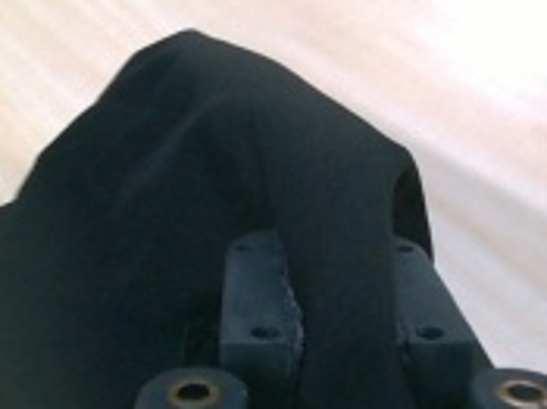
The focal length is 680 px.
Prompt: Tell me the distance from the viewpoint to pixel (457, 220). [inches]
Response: 9

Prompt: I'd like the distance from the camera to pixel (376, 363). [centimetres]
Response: 8

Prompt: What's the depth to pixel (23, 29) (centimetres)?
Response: 34

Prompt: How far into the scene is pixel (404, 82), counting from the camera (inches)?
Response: 11

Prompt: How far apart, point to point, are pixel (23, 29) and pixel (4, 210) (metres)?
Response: 0.14

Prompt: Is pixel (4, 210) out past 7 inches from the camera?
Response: Yes

